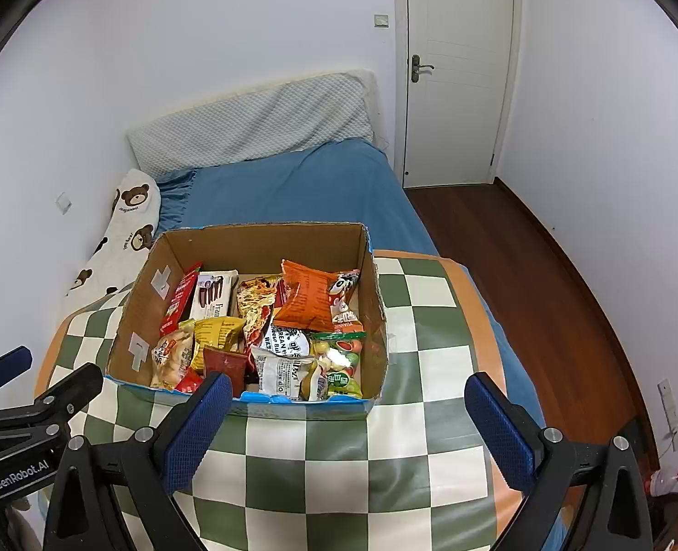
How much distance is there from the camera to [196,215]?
1.117 metres

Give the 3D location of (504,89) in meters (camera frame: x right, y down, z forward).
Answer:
(1.049, -1.231, 1.316)

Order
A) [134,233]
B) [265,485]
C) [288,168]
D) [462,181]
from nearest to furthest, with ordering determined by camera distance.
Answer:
[265,485], [134,233], [288,168], [462,181]

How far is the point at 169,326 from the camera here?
339 millimetres

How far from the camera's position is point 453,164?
70.71 inches

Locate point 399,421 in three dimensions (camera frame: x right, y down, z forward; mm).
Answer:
(71, 172, 301)

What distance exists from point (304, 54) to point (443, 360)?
57.33 inches

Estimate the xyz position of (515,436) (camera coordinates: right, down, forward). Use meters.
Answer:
(0.052, 0.047, 0.062)

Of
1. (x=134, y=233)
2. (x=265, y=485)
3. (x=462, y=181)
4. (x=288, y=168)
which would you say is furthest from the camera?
(x=462, y=181)

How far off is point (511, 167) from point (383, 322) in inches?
79.53

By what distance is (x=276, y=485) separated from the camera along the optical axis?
0.253m

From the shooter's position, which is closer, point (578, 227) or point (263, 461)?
point (263, 461)

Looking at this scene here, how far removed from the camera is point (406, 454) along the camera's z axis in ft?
0.907

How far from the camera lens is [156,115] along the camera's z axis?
1.099 meters

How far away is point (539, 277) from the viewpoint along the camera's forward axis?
1.339m

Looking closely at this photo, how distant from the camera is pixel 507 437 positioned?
0.066 metres

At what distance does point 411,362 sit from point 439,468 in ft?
0.465

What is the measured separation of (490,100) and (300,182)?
1.365m

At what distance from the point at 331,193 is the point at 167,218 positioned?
0.762 m

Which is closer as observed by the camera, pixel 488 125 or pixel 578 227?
pixel 578 227

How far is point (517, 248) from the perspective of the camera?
150.0cm

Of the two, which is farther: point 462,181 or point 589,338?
point 462,181

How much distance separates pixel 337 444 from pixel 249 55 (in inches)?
60.54
